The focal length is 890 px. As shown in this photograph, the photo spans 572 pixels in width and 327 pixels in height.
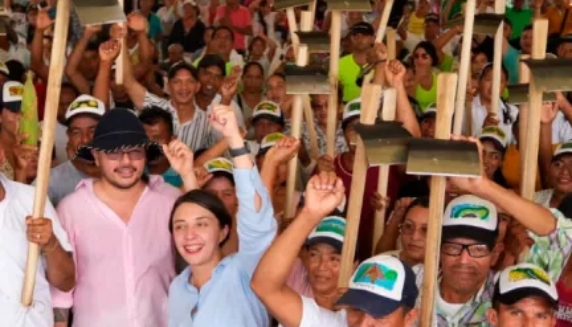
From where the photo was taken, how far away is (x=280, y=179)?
13.9 feet

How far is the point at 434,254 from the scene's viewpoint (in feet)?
8.88

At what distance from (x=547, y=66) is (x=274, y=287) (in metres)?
1.16

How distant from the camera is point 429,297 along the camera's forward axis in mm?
2718

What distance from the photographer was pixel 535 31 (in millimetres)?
3067

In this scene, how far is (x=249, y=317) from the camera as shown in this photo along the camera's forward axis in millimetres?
2940

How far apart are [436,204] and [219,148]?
175 centimetres

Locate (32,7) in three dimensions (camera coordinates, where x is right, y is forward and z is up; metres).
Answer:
(-3.25, 11.31, 2.01)

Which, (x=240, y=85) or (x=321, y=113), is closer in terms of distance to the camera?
(x=321, y=113)

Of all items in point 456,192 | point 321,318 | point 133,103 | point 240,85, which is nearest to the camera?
point 321,318

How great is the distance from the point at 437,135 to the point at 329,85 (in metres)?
0.96

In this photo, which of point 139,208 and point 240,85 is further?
point 240,85

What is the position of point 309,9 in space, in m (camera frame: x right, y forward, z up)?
(0.12, 4.77, 0.80)

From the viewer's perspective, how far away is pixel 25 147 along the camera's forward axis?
13.0 ft

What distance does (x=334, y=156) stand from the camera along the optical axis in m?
4.37

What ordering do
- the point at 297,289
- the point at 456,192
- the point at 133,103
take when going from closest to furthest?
1. the point at 297,289
2. the point at 456,192
3. the point at 133,103

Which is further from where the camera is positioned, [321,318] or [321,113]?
[321,113]

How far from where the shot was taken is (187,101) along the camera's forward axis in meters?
5.36

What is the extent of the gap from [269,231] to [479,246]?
2.32 feet

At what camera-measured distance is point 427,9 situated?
9.68 meters

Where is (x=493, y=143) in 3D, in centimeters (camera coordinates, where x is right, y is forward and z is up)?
(103, 456, 9)

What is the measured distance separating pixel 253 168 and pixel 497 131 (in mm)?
2138

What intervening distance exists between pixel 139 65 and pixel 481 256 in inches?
168
